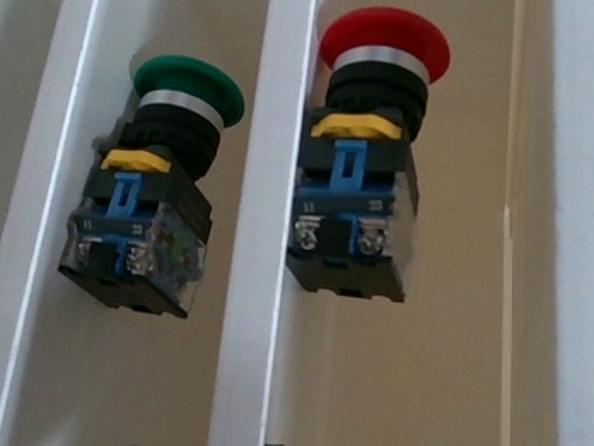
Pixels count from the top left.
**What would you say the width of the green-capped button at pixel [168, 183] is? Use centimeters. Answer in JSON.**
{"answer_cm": 3.5}

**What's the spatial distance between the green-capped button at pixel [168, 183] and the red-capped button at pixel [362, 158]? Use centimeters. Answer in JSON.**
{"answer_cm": 5.7}

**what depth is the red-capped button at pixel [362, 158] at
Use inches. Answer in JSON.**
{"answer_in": 6.5}

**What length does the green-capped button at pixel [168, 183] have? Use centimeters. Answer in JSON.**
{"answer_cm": 7.9}

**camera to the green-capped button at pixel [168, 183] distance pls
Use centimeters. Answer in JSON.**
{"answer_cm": 19.0}

